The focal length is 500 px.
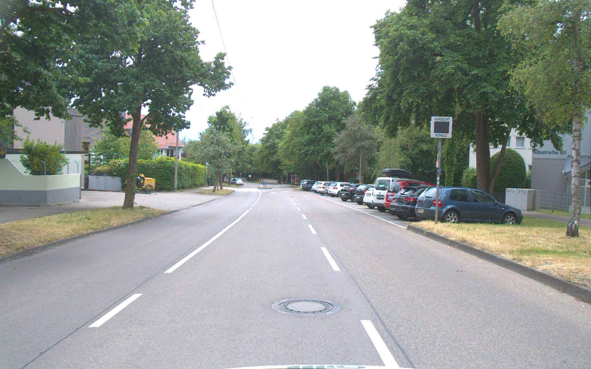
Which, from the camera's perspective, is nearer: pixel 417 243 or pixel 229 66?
pixel 417 243

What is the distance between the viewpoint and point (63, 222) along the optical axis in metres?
14.0

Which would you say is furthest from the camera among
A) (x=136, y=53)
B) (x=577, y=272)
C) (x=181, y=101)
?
(x=181, y=101)

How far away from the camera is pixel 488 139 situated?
2382 centimetres

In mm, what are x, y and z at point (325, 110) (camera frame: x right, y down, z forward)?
(3633, -9921, 72754)

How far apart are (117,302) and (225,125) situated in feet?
159

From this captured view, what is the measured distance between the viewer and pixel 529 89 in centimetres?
1373

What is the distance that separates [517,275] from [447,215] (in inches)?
379

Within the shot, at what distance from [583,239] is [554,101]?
142 inches

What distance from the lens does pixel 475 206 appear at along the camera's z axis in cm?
1819

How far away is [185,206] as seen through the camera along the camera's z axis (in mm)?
27554

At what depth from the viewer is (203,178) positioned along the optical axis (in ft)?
237

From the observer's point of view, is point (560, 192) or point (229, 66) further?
point (560, 192)

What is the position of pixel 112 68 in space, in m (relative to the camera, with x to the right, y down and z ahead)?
(-6.24, -3.58, 16.48)

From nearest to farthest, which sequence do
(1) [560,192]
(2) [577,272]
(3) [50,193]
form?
1. (2) [577,272]
2. (3) [50,193]
3. (1) [560,192]

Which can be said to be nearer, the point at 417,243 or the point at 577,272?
the point at 577,272

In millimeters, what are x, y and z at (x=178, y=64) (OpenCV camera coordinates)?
(-4373, -3994, 17756)

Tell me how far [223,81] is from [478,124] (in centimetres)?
1282

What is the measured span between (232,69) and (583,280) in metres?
14.9

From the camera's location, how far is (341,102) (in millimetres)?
73713

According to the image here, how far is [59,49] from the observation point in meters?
11.5

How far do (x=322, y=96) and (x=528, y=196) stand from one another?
1793 inches

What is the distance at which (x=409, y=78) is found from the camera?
68.6 feet
